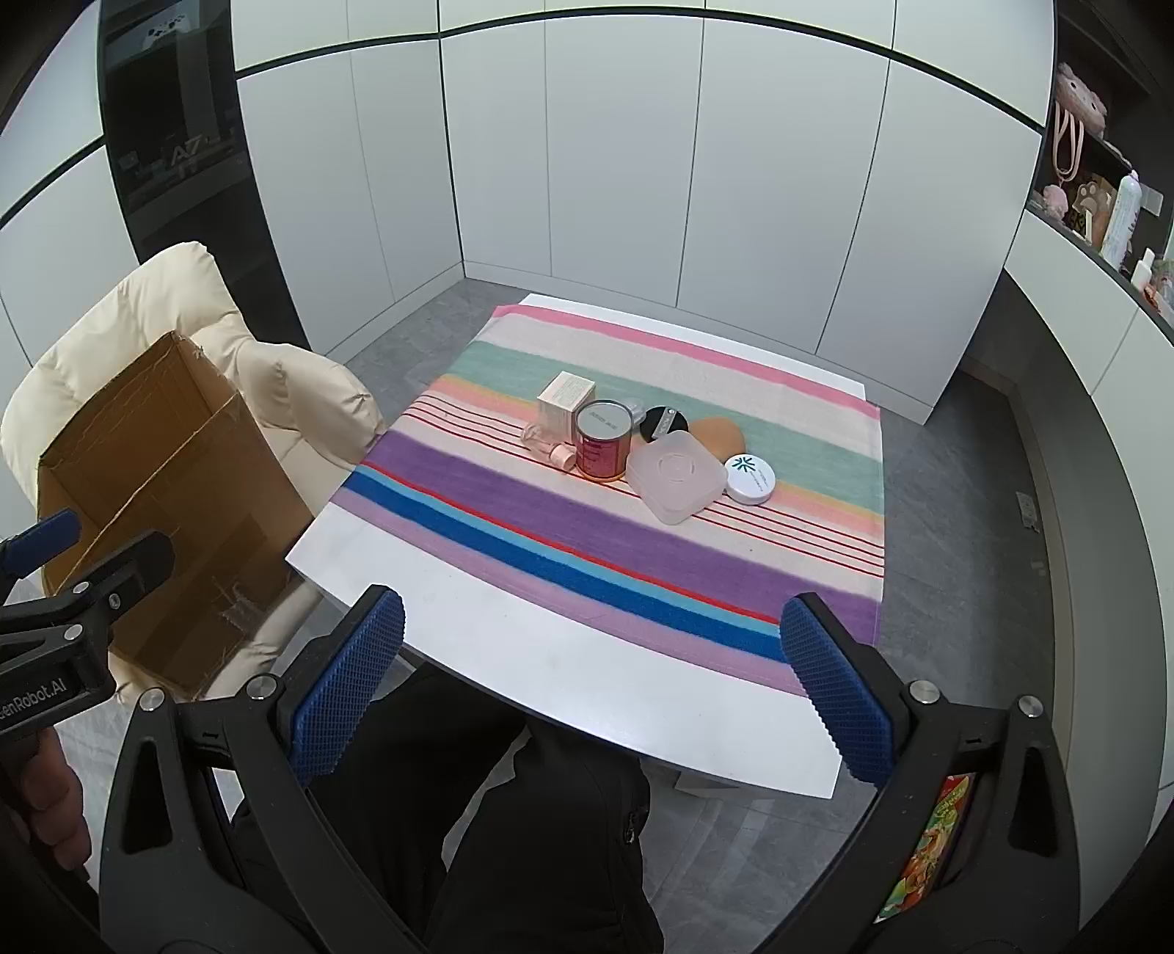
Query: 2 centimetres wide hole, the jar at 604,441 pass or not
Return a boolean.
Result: False
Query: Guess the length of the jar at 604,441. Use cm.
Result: Approx. 7.9 centimetres.
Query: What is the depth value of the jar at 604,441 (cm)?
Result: Approx. 41.1 centimetres.
